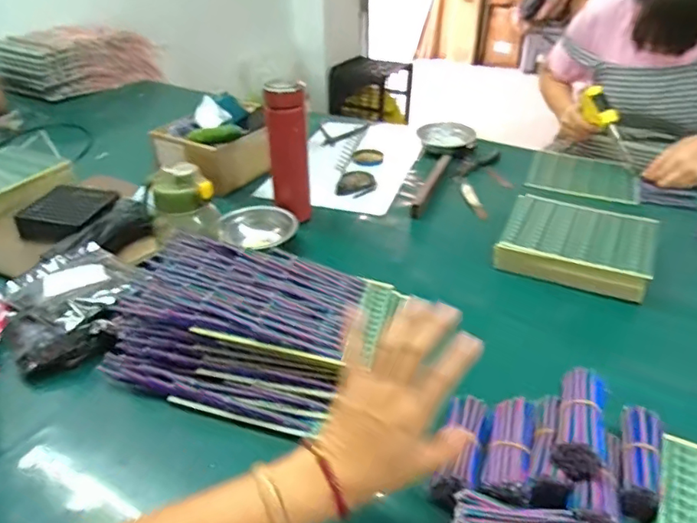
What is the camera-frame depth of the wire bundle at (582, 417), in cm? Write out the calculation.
Edges: (579, 367), (578, 481)
True size across the line of sight ≈ 10.5 cm
Apparent size = √((579 - 578)² + (481 - 367)²) = 114 px
Focal length ≈ 530 px
Depth = focal length · true size / apparent size = 530 · 10.5 / 114 = 48.8 cm
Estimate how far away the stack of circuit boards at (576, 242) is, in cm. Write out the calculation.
Edges: (501, 233), (655, 264)
True size across the line of sight ≈ 23.2 cm
Apparent size = √((655 - 501)² + (264 - 233)²) = 157 px
Depth = focal length · true size / apparent size = 530 · 23.2 / 157 = 78.3 cm
